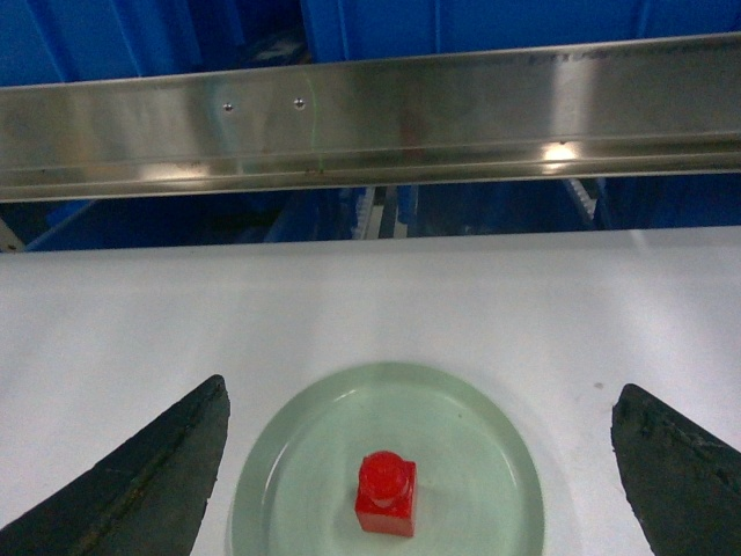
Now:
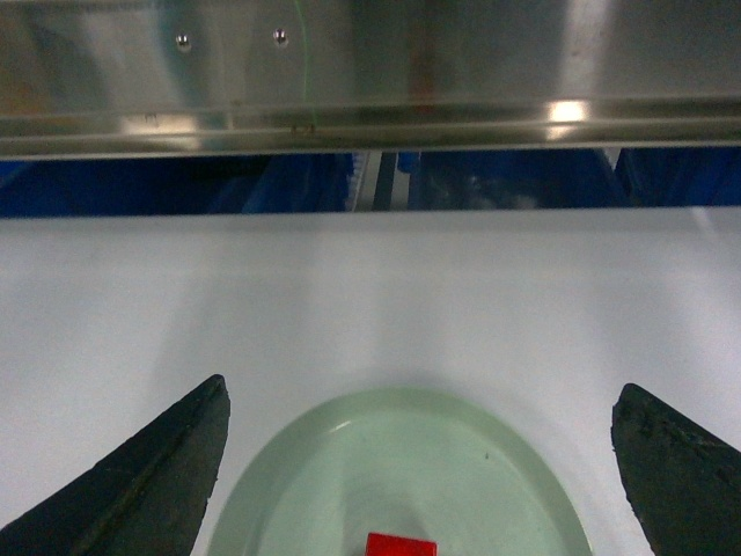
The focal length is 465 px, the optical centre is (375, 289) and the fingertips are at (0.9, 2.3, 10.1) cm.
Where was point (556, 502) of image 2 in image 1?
[515, 448]
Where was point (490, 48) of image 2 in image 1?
[470, 107]
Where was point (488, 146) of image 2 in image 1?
[468, 180]
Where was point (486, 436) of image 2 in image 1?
[461, 399]
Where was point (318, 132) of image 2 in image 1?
[327, 173]
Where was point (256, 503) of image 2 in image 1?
[273, 454]
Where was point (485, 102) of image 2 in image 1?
[467, 147]
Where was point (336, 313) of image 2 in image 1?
[342, 312]
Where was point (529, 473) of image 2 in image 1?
[493, 425]
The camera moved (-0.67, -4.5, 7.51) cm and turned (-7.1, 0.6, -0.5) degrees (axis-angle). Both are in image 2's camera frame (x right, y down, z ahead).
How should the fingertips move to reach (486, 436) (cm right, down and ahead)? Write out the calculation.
In image 1: (461, 399)
Lens distortion: small
Corrected for the turn = (461, 399) rotated by (7.1, -0.6, 0.5) degrees = (454, 340)
Shift in y = 340 - 436 = -96 px
Pixels from centre = 340 - 289 = 51 px
Depth = (focal length × move down - pixels from centre × move ahead) / shift = (465 × (-4.5) - 51 × 7.51) / (-96) = (-2092.5 - 383.01) / (-96) = -2475.51 / (-96) = 25.8 cm
Right of the camera = (x - centre x) × depth / focal length = (486 - 375) × 25.8 / 465 = 6.2 cm
Down from the camera = (y - centre y) × depth / focal length = (436 - 289) × 25.8 / 465 = 8.2 cm
From the fingertips = (right, down, depth) - fingertips = (6.2, 8.2, 25.8) - (0.9, 2.3, 10.1) = (5.3, 5.9, 15.7) cm
Would closing now pinch that exact spot? no
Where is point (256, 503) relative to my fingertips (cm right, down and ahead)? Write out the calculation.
In image 1: (273, 454)
Lens distortion: small
Corrected for the turn = (273, 454) rotated by (7.1, -0.6, 0.5) degrees = (270, 391)
Shift in y = 391 - 503 = -112 px
Pixels from centre = 391 - 289 = 102 px
Depth = (focal length × move down - pixels from centre × move ahead) / shift = (465 × (-4.5) - 102 × 7.51) / (-112) = (-2092.5 - 766.02) / (-112) = -2858.52 / (-112) = 25.5 cm
Right of the camera = (x - centre x) × depth / focal length = (256 - 375) × 25.5 / 465 = -6.5 cm
Down from the camera = (y - centre y) × depth / focal length = (503 - 289) × 25.5 / 465 = 11.7 cm
From the fingertips = (right, down, depth) - fingertips = (-6.5, 11.7, 25.5) - (0.9, 2.3, 10.1) = (-7.4, 9.4, 15.4) cm
Would closing now pinch that exact spot? no
